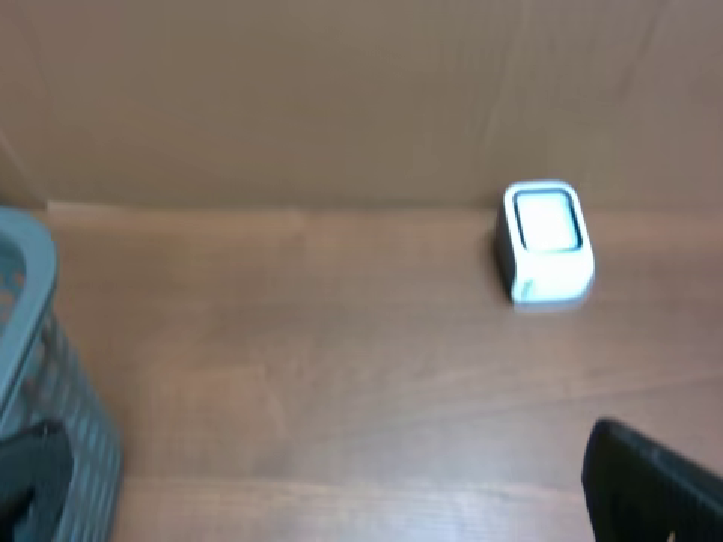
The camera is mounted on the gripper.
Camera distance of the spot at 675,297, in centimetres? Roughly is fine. I'd say 63 cm.
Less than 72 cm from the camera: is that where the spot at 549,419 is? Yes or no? yes
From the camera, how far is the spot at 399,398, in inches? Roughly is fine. Maybe 21 in.
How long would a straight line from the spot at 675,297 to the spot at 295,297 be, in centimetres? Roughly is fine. Approximately 47 cm.
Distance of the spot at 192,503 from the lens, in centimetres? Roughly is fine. It's 46 cm away.
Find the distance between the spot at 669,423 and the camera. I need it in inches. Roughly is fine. About 21 in.
